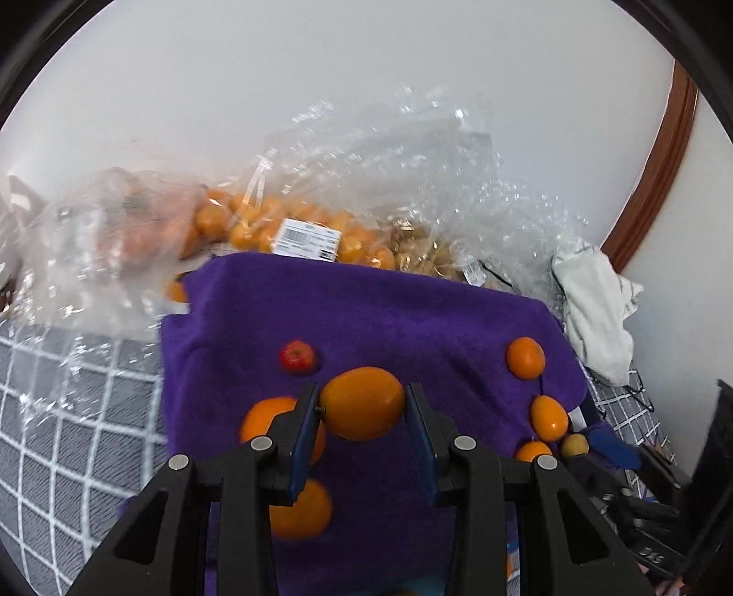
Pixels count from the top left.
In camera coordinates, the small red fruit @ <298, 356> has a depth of 0.171 metres.
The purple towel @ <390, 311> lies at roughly 0.234 metres from the camera.
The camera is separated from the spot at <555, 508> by 0.045 metres.
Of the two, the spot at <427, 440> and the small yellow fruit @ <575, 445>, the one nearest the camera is the spot at <427, 440>.
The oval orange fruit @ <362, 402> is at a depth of 0.104 metres.
